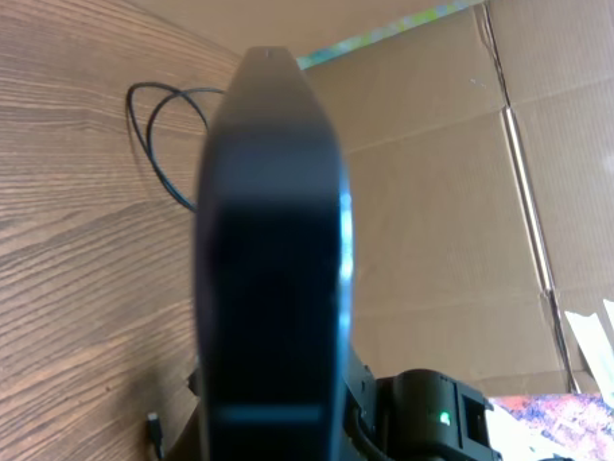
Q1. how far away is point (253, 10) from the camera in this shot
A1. 66.8 cm

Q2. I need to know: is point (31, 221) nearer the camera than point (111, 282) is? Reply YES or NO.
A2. YES

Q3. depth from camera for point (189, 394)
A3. 7.4 cm

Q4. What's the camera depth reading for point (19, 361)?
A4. 31.3 cm

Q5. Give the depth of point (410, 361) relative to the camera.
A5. 104.2 cm

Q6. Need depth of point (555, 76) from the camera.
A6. 86.5 cm

